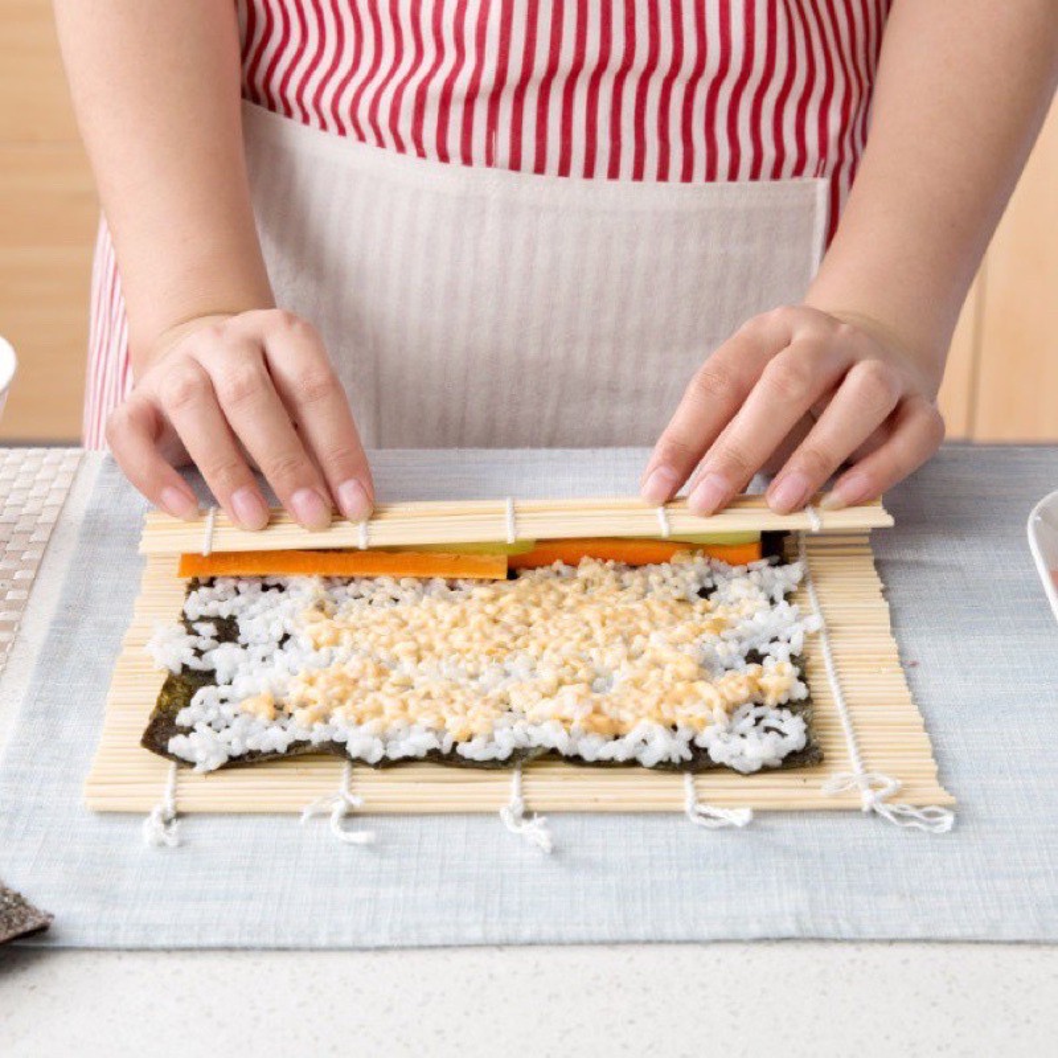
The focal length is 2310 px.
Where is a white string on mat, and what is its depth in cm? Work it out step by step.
Location: (858, 771)
Edge pixels: (798, 538), (906, 827)
Span in the image = √((906 - 798)² + (827 - 538)²) = 309 px
Real span ≈ 9.0 cm
Depth = focal length × real span / span in the image = 2310 × 9.0 / 309 = 67.3 cm
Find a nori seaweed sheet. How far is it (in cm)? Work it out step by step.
Location: (225, 628)
Edge pixels: (151, 718), (812, 724)
Span in the image = √((812 - 151)² + (724 - 718)²) = 661 px
Real span ≈ 20.2 cm
Depth = focal length × real span / span in the image = 2310 × 20.2 / 661 = 70.6 cm
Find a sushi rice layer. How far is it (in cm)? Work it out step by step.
Location: (499, 665)
Edge pixels: (160, 665), (795, 660)
Span in the image = √((795 - 160)² + (665 - 660)²) = 635 px
Real span ≈ 19.9 cm
Depth = focal length × real span / span in the image = 2310 × 19.9 / 635 = 72.4 cm
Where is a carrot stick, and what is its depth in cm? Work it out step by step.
Location: (345, 564)
Edge pixels: (181, 564), (504, 566)
Span in the image = √((504 - 181)² + (566 - 564)²) = 323 px
Real span ≈ 10.9 cm
Depth = focal length × real span / span in the image = 2310 × 10.9 / 323 = 78.0 cm
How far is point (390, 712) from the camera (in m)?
0.697
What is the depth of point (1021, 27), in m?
0.937
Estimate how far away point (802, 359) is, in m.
0.824
